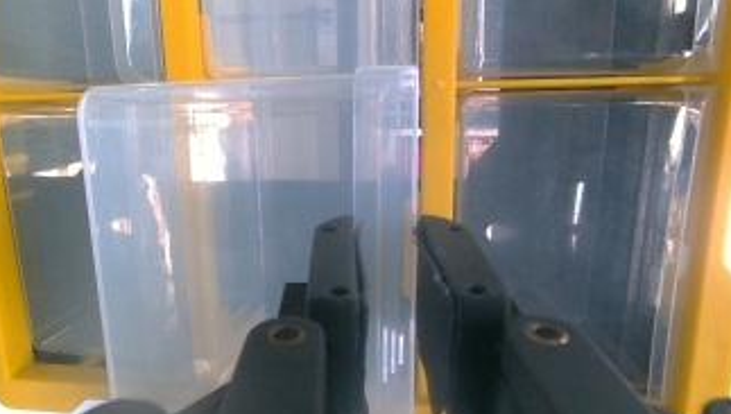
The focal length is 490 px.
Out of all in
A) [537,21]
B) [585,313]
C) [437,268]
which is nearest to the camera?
[437,268]

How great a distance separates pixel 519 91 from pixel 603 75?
0.092ft

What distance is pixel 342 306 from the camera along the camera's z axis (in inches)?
3.07

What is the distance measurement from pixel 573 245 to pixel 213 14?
161 mm

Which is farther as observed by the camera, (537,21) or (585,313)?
(585,313)

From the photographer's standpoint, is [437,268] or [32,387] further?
[32,387]

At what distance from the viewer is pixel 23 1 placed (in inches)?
7.56

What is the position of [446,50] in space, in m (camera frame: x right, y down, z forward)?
(0.027, -0.053, 0.170)

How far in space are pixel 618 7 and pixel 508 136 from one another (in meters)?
0.054

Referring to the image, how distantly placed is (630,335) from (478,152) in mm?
93

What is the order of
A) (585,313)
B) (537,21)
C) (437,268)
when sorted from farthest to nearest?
(585,313)
(537,21)
(437,268)

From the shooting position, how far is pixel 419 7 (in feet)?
0.557

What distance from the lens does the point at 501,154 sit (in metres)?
0.184

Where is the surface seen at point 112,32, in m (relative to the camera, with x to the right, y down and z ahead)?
(-0.098, -0.068, 0.189)

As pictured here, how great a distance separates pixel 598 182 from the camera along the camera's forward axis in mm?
184

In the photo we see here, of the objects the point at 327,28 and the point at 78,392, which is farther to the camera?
the point at 78,392

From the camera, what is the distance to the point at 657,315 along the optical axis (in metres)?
0.185

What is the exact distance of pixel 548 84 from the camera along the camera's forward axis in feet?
0.574

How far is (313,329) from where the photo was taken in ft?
0.238

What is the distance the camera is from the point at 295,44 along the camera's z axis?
18.3 centimetres

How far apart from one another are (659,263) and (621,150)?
44 millimetres

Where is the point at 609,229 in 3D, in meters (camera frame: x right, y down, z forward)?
(0.091, 0.009, 0.187)

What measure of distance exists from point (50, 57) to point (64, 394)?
14.4cm
